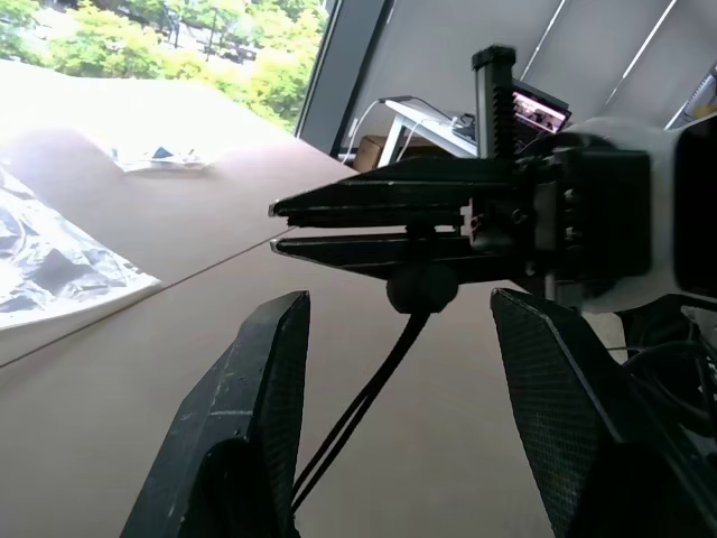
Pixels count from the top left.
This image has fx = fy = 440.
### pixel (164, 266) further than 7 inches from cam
Yes.

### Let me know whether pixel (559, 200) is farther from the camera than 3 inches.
Yes.

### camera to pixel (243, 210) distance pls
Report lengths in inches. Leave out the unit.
17.7

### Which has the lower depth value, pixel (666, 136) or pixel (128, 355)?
pixel (666, 136)

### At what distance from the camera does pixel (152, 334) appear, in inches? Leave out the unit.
11.2

